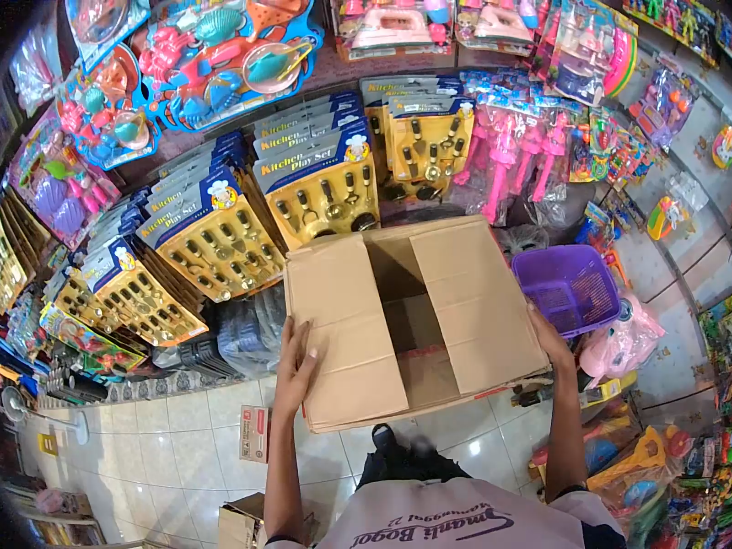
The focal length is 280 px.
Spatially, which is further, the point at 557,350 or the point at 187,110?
the point at 557,350

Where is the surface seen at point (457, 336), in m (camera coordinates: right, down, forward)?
(0.155, 0.105, 0.454)

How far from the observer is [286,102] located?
672mm

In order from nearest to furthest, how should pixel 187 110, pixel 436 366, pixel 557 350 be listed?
pixel 187 110 < pixel 557 350 < pixel 436 366

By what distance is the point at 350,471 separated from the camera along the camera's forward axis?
1158mm

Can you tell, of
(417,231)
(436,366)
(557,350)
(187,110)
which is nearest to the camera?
(187,110)

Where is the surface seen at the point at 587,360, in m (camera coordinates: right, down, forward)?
(0.893, 0.347, 0.839)

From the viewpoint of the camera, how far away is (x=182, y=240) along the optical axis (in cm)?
61.0

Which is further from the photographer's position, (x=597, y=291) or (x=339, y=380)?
(x=597, y=291)

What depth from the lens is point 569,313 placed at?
0.836m

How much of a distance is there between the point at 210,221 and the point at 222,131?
1.001 ft

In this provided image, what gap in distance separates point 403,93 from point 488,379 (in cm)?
67.0

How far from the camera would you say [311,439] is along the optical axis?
1415 mm

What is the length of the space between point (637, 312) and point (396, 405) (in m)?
0.929

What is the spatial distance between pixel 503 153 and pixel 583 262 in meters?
0.502

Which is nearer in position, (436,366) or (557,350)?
(557,350)

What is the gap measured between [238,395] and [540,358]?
1.719 metres

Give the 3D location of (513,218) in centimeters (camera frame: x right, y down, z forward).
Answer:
(81.2, -31.8, 138.3)

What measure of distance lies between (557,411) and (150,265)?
101.5 centimetres

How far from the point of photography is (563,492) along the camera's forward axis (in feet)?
0.777

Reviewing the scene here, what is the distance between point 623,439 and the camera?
68.2 centimetres

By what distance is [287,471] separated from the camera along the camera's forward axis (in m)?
0.351

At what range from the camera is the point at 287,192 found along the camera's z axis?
0.640 m
